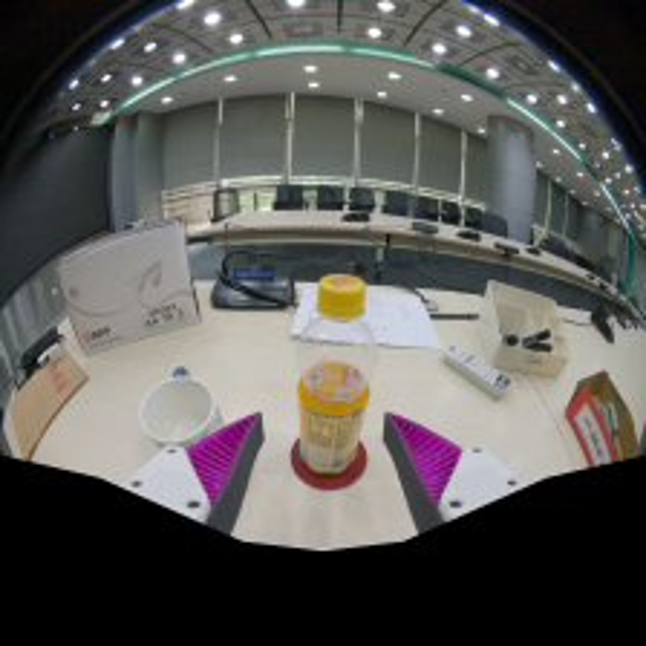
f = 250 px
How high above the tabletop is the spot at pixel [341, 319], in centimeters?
19.6 centimeters
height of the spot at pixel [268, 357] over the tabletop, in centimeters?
0.0 centimeters
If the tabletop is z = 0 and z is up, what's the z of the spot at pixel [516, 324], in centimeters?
5.6 centimeters
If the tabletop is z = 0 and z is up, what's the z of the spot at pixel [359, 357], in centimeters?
17.3 centimeters
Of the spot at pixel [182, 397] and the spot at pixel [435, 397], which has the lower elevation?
The spot at pixel [435, 397]
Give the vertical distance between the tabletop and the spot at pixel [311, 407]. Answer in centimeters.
12.4 centimeters
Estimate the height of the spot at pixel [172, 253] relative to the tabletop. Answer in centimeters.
16.9 centimeters
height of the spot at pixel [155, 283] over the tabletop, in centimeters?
11.9 centimeters
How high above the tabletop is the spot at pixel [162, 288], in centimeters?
10.3 centimeters
